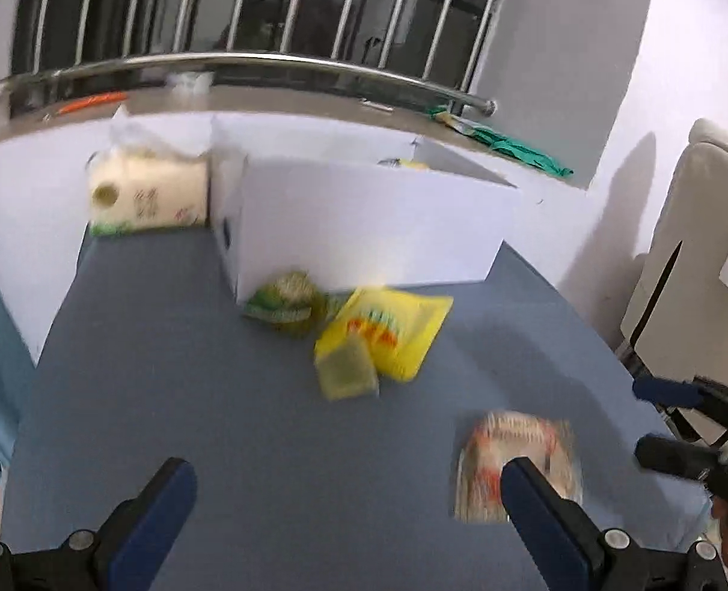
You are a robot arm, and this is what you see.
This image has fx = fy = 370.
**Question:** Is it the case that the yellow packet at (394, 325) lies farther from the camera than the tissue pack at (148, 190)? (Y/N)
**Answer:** N

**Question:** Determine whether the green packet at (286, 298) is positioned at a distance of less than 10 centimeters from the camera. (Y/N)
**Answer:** N

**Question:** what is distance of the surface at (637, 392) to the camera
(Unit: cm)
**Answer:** around 20.9 centimeters

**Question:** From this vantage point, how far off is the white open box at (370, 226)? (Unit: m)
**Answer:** around 0.299 meters

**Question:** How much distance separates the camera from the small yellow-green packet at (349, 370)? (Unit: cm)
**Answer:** around 22.2 centimeters

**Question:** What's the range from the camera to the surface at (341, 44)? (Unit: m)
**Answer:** around 0.789 meters

